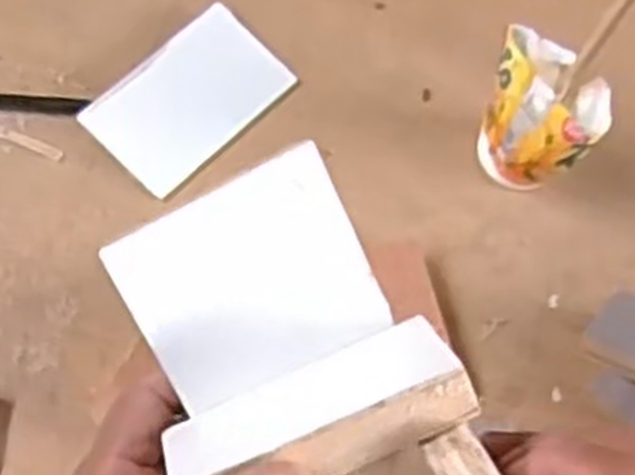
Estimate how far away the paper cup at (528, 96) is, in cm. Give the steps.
Edges: (523, 24), (523, 189)
Actual size ≈ 8.2 cm
Apparent size = 189 − 24 = 165 px
Focal length ≈ 1040 px
Distance from the camera = focal length × actual size / apparent size = 1040 × 8.2 / 165 = 51.7 cm
